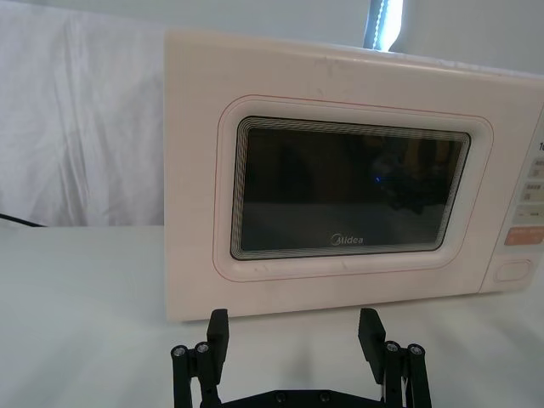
Prompt: For point column 76, row 51 and point column 224, row 258, whose distance to the camera is larger? Reply in plain English.
Response: Point column 76, row 51 is further.

Prompt: Along the viewing direction, how far away is point column 292, row 249 in m? Round it. Reply in plain English.
Response: The camera is 0.31 m from point column 292, row 249.

Prompt: how far is it point column 223, row 51 to point column 292, row 249
(in m) Round it. Reply in plain English.
Response: About 0.18 m apart.

Prompt: Now find how far point column 127, row 178 is from point column 57, row 272. (in m) Round it. Reply in plain English.
Response: Just about 0.22 m.

Prompt: Find the distance between point column 127, row 178 and the camera. (in m) Round it. Reply in plain English.
Response: It's roughly 0.56 m from the lens.

Prompt: Am I right that point column 223, row 51 is closer to the camera than point column 57, row 272, or not? Yes or no?
Response: yes

